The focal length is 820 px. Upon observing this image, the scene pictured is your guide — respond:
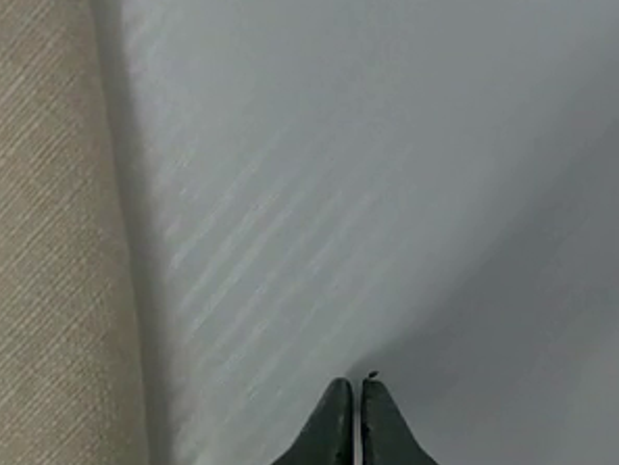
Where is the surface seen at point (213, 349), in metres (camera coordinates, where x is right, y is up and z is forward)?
(-0.017, -0.021, 0.145)

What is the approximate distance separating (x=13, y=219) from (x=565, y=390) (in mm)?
102

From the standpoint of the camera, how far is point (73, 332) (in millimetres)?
144

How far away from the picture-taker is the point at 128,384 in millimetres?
146

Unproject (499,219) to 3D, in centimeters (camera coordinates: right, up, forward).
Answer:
(3.3, 0.2, 14.0)

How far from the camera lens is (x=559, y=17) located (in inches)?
5.25

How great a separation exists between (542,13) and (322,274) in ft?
0.188

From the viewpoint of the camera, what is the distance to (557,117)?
137 mm

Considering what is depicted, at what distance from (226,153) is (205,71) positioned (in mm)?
14

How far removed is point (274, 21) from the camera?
0.134 meters

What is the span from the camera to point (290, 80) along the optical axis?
0.136 meters

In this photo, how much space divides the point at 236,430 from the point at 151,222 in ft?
0.134

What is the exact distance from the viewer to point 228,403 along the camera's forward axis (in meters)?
0.147

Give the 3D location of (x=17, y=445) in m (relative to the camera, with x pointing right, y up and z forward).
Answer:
(-0.052, -0.038, 0.148)

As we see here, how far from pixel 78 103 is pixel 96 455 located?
0.062 metres

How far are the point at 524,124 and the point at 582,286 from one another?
0.031 m

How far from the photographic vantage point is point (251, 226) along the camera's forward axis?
0.460ft

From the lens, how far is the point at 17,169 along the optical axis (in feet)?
0.455
